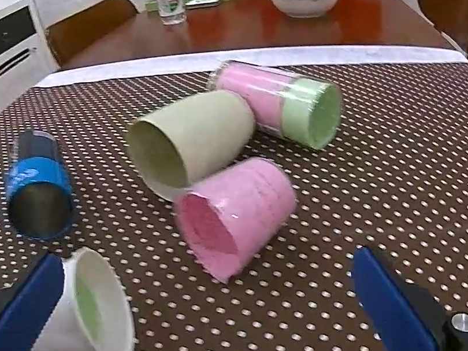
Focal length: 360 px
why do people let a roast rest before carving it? resting lets the juices settle back into the meat so it stays moist when it's cut.
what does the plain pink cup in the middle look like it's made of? paper or thin card
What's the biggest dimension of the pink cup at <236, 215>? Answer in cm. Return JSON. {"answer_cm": 9}
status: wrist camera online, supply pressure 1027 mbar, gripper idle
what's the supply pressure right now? 1027 mbar
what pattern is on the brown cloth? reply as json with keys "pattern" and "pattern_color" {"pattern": "polka dots", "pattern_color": "white"}
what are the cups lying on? a table with a cloth on it
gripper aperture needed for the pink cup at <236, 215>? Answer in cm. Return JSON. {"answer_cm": 6}
